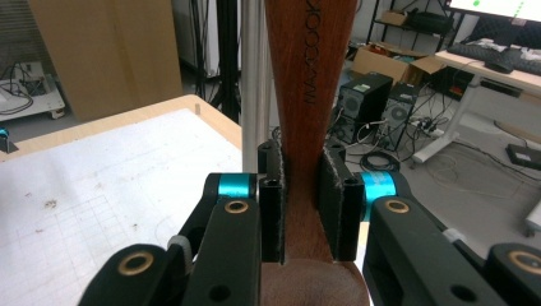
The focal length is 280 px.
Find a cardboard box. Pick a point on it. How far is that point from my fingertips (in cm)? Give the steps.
Where the fingertips would meet: pixel (292, 168), depth ≈ 11.2 cm
Cardboard box: pixel (377, 55), depth ≈ 247.7 cm
Forward = object depth − fingertip depth = 247.7 − 11.2 = 236.5 cm
Right of the fingertips ≈ 94.9 cm
Down from the fingertips ≈ -87.8 cm
Total distance = √(forward² + right² + down²) = √(236.5² + 94.9² + (-87.8)²) = 269.5 cm
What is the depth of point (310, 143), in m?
0.087
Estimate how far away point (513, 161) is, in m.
1.709
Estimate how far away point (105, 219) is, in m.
0.436
